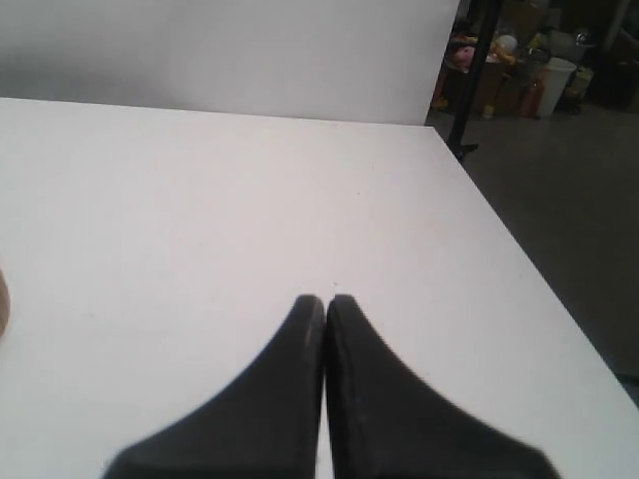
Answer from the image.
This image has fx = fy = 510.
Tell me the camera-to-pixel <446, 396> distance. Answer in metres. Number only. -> 0.338
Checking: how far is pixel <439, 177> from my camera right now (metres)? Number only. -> 0.610
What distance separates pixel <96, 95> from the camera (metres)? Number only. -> 0.681
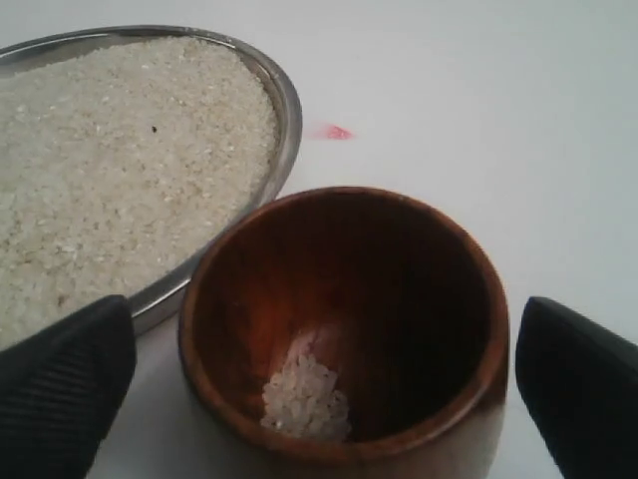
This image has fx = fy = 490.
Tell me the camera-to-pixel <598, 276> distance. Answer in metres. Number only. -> 0.199
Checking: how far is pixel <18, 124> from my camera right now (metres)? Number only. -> 0.261
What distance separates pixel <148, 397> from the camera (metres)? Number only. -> 0.171
